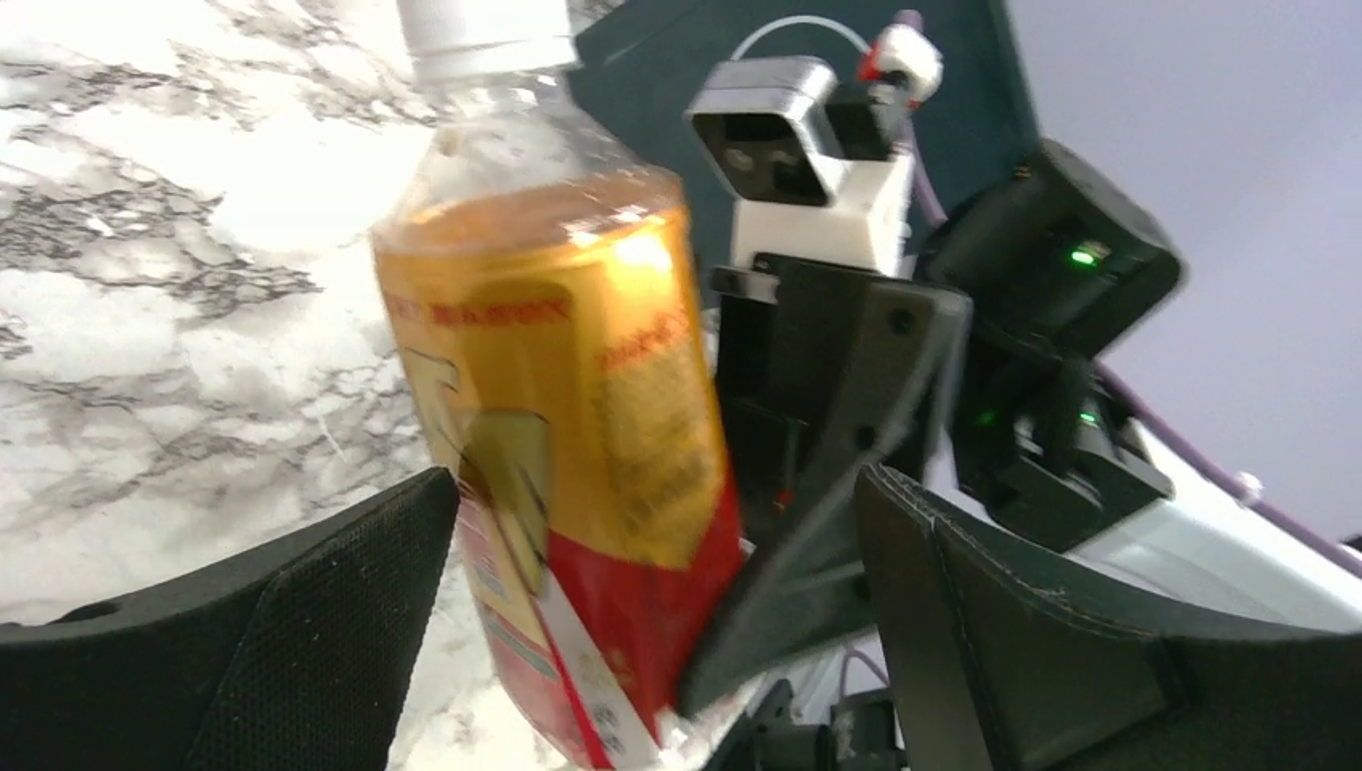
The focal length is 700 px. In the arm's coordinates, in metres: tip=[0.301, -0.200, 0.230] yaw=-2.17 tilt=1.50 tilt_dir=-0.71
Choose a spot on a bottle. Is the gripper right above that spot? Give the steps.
Bottle: at (532, 249)
Where the gripper would land: (653, 480)
Error right in the image ~ -0.049 m
Error up in the image ~ 0.024 m
Image right, in the arm's axes = (cos(yaw), sin(yaw)) = (cos(-2.17), sin(-2.17)) = (-0.564, -0.826)
Image up, in the arm's axes = (-sin(yaw), cos(yaw)) = (0.826, -0.564)
Move = error right * image right + error up * image up = -0.049 * (-0.564, -0.826) + 0.024 * (0.826, -0.564) = (0.047, 0.027) m
Target = tip + move = (0.301, -0.200) + (0.047, 0.027) = (0.348, -0.173) m
Length of the move = sqrt(0.047**2 + 0.027**2) = 0.054 m
Lined up (within 0.02 m)? 0.054 >= 0.02, so no
